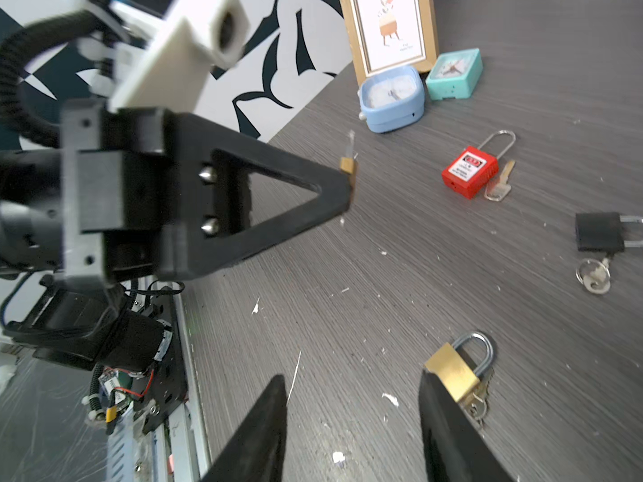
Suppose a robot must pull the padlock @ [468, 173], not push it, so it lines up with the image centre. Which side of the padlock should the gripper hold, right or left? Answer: left
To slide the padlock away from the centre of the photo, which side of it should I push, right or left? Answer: left
